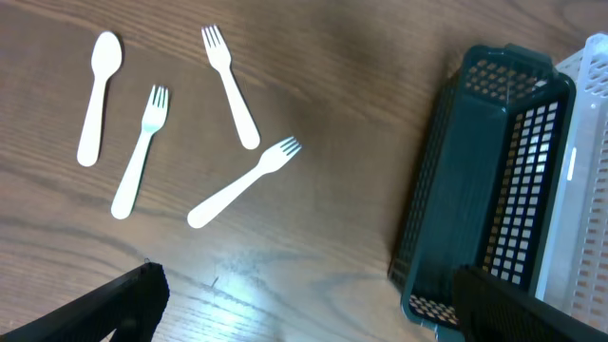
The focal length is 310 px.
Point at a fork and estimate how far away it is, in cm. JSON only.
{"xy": [275, 157], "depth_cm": 37.6}
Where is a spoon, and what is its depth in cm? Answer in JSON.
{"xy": [106, 60], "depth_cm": 37.2}
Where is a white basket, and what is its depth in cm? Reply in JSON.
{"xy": [573, 283], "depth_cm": 39.0}
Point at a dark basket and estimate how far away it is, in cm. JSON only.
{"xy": [478, 218], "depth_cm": 39.2}
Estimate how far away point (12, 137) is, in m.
0.36
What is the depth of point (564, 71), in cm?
37.6
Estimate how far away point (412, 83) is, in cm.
40.6
